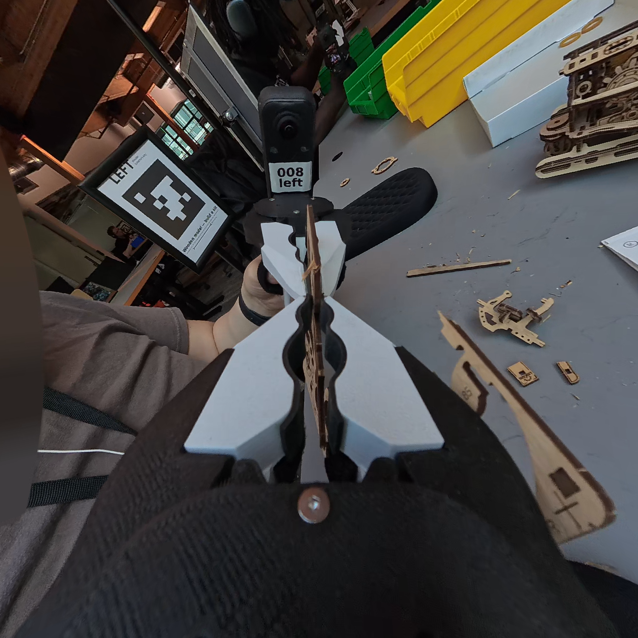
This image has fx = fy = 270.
Along the viewing direction, how far away is the spot at (509, 193), in cm?
Answer:
27.6
Give the 3D distance separating the spot at (509, 193) and the spot at (420, 73). Use cm.
Answer:
28.1
Work out how far the spot at (440, 446) is from the spot at (47, 155). Use cm.
Answer:
703.0
Does the spot at (542, 433) sit beyond the 9.4 cm mark from the camera?
Answer:
No.
Which is the far one, the spot at (271, 361) or the spot at (47, 155)?
Answer:
spot at (47, 155)
Would you say the spot at (420, 73) sits under 20 cm away from the camera?
Answer:
No.
